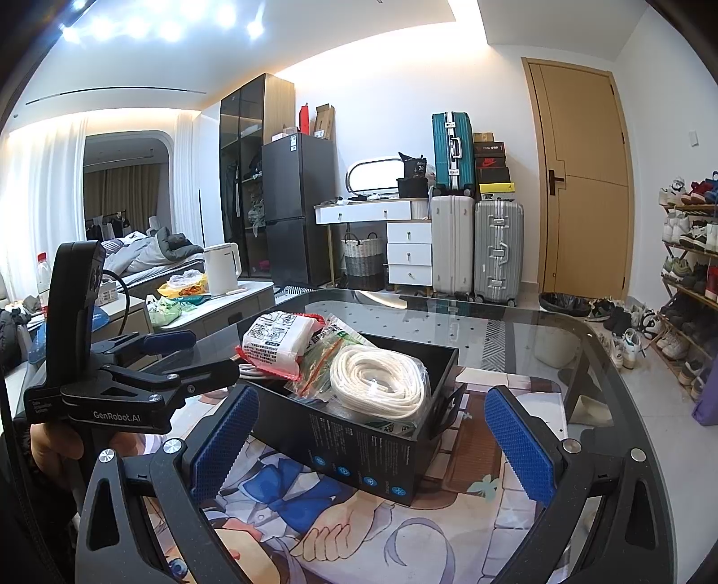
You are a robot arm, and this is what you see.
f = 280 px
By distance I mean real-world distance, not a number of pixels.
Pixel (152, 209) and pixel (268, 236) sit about 3.22 m from each other.
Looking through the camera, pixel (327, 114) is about 2.22 m away.
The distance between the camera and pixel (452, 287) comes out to 1.92 m.
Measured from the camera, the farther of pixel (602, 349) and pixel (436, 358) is pixel (602, 349).
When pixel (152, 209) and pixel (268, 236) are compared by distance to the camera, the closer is pixel (268, 236).
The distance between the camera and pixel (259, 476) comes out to 0.18 m.
